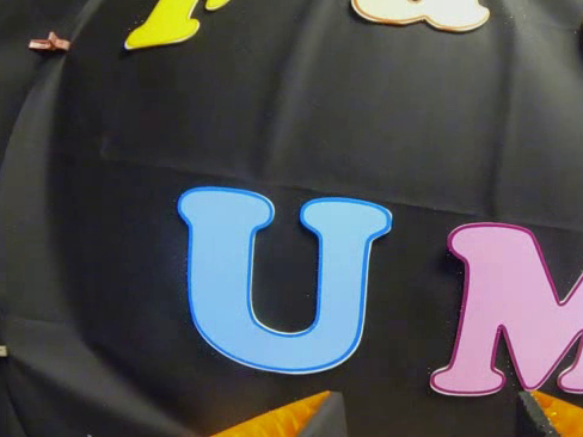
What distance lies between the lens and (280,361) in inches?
21.54

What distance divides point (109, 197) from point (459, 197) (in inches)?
24.47

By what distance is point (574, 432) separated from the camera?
0.232ft

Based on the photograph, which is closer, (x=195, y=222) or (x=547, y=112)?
(x=547, y=112)

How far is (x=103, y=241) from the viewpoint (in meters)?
0.680

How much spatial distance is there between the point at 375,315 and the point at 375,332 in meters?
0.028

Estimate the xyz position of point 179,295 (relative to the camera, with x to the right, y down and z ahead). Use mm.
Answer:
(-193, 137, 608)

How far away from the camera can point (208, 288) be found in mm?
584

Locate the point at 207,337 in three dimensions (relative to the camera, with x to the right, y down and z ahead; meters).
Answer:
(-0.148, 0.209, 0.586)

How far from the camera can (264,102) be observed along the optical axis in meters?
0.585

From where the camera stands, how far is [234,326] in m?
0.569

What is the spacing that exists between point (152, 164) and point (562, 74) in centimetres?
70.0

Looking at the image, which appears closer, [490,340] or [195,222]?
[490,340]

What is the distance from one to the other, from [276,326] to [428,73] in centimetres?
48.5

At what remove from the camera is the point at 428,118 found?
1.658 feet

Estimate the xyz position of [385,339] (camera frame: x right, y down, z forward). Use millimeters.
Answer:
(124, 196, 506)

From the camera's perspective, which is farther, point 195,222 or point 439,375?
point 195,222

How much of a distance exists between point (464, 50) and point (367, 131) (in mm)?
215

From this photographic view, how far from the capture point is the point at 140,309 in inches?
25.12

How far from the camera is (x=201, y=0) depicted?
67.8 centimetres

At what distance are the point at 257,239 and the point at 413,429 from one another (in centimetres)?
41.0
